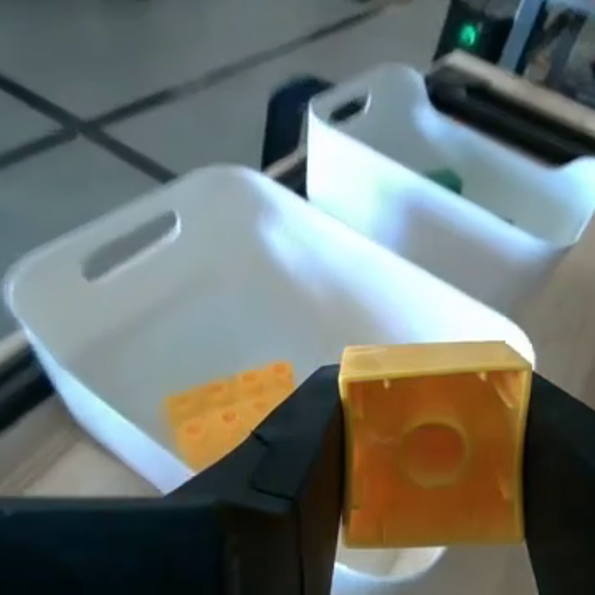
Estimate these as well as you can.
Operator: Determine whether the orange-yellow block seen at (433,395) is wider than 10 mm.
Robot: yes
Operator: Where along the depth axis is the orange-yellow block seen at (433,395), counting from the camera?
Robot: 84 mm
